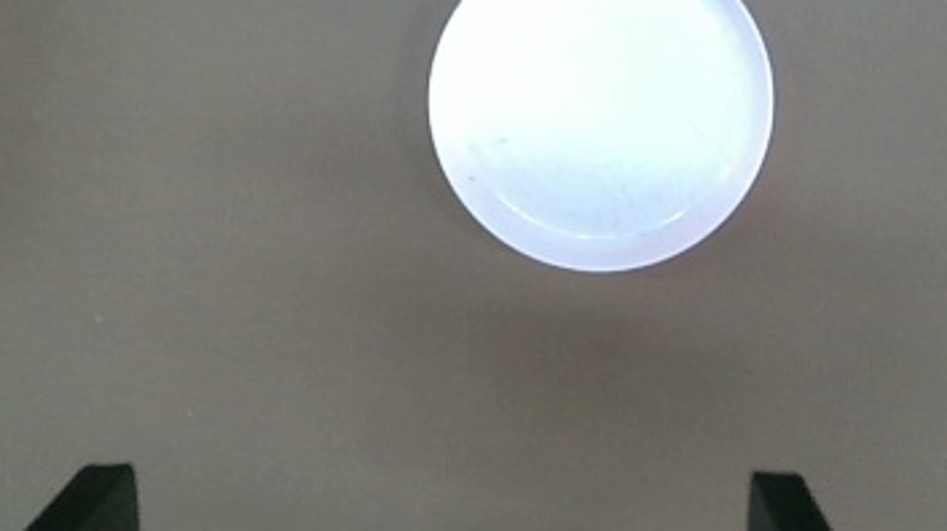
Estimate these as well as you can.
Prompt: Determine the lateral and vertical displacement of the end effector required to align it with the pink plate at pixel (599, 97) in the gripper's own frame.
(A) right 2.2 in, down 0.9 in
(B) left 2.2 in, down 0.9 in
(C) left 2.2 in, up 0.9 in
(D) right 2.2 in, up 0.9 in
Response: D

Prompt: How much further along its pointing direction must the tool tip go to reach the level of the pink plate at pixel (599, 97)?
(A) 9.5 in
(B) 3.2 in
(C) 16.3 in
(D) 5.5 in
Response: C

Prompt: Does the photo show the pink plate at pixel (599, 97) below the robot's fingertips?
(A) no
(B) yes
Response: A

